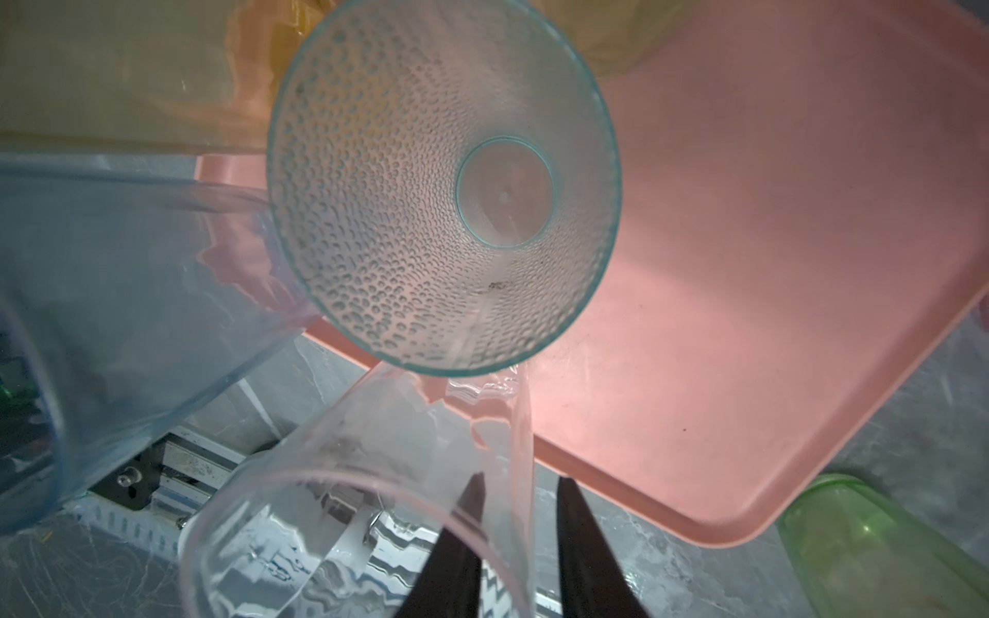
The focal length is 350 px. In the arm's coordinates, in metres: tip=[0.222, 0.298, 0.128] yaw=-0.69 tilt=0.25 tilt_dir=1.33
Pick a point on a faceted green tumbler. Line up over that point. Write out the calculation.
Faceted green tumbler: at (873, 565)
Going straight down, the gripper lands at: (531, 344)
Error right in the picture ≈ 0.167 m
Error up in the picture ≈ -0.081 m
Picture right, in the arm's axes = (cos(yaw), sin(yaw)) = (cos(-0.69), sin(-0.69)) = (0.771, -0.637)
Picture up, in the arm's axes = (-sin(yaw), cos(yaw)) = (0.637, 0.771)
Move = error right * picture right + error up * picture up = 0.167 * (0.771, -0.637) + (-0.081) * (0.637, 0.771) = (0.077, -0.169) m
Target = tip + move = (0.222, 0.298) + (0.077, -0.169) = (0.299, 0.129) m
Length of the move = sqrt(0.077^2 + (-0.169)^2) = 0.186 m
Lined up already (within 0.02 m)? 0.186 >= 0.02, so no
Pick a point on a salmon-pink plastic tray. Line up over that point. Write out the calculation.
Salmon-pink plastic tray: at (798, 267)
Going straight down, the gripper lands at: (531, 344)
Error right in the picture ≈ 0.136 m
Error up in the picture ≈ 0.046 m
Picture right, in the arm's axes = (cos(yaw), sin(yaw)) = (cos(-0.69), sin(-0.69)) = (0.771, -0.637)
Picture up, in the arm's axes = (-sin(yaw), cos(yaw)) = (0.637, 0.771)
Move = error right * picture right + error up * picture up = 0.136 * (0.771, -0.637) + 0.046 * (0.637, 0.771) = (0.134, -0.051) m
Target = tip + move = (0.222, 0.298) + (0.134, -0.051) = (0.356, 0.247) m
Length of the move = sqrt(0.134^2 + (-0.051)^2) = 0.143 m
Lined up already (within 0.02 m)? 0.143 >= 0.02, so no
